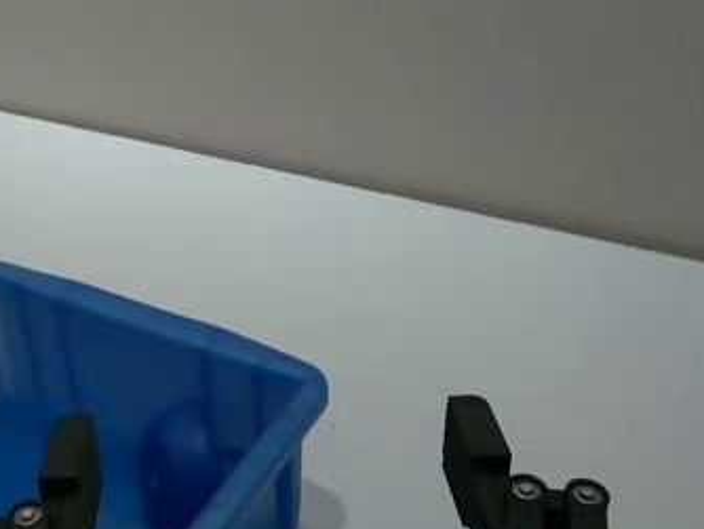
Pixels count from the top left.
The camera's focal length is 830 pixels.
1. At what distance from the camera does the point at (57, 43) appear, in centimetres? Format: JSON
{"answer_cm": 62.5}
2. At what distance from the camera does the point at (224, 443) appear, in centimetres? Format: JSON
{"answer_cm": 33.7}
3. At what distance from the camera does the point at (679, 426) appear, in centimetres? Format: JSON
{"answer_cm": 39.8}
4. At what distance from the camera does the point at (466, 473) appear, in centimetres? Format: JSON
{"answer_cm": 16.4}
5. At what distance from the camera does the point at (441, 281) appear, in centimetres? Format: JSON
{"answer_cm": 48.8}
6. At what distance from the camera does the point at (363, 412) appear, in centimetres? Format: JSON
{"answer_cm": 39.6}
